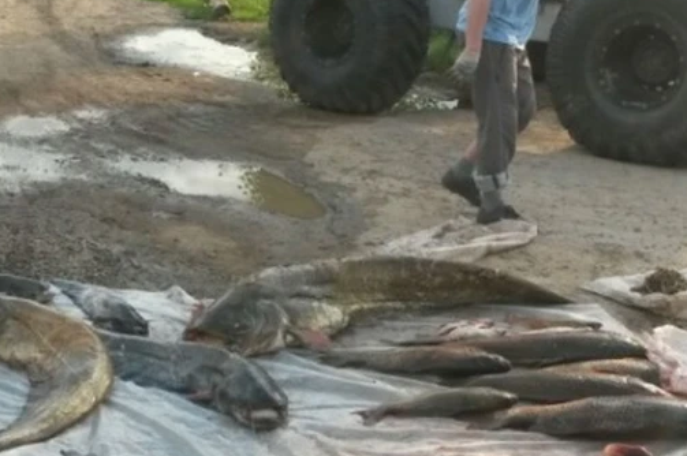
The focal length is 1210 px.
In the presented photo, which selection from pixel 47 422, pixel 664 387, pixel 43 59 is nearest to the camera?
pixel 47 422

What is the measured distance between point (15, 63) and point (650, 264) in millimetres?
7941

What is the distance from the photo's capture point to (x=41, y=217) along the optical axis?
297 inches

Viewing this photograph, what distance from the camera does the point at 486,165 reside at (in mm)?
7734

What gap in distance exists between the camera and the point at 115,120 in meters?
10.8

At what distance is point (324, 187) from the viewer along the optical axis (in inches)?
358

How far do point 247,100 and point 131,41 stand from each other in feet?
12.3

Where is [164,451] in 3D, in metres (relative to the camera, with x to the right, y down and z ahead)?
(-0.69, 0.87, 4.62)

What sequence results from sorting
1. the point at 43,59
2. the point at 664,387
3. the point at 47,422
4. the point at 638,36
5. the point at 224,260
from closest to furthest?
the point at 47,422 → the point at 664,387 → the point at 224,260 → the point at 638,36 → the point at 43,59

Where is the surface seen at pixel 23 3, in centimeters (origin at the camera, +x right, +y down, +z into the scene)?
(-475, -335, 1780)

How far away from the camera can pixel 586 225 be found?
8325 millimetres

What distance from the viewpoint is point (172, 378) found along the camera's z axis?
16.8ft

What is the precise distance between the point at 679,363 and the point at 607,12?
16.2 feet

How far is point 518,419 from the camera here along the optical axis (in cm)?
504

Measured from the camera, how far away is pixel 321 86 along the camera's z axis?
1189cm

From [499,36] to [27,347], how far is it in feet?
12.2

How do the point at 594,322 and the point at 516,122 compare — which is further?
the point at 516,122

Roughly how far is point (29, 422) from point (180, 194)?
4.06 metres

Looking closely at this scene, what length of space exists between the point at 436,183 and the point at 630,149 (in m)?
1.81

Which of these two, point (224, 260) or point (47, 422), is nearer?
point (47, 422)

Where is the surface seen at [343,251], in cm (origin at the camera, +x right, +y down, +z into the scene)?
(0, 15, 752)

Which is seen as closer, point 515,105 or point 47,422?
point 47,422

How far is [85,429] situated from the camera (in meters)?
4.68
